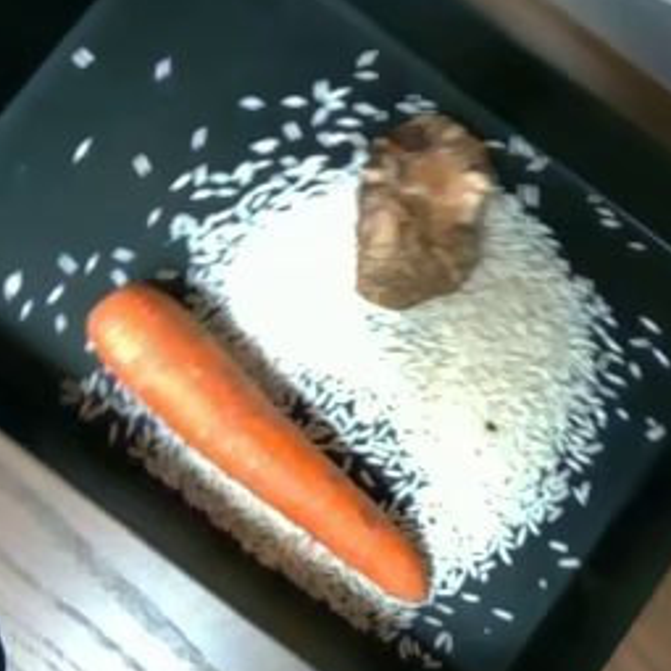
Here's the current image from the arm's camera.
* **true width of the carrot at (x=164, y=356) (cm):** 2.5
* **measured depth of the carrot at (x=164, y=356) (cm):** 25.3
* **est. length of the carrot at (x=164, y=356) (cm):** 13.2
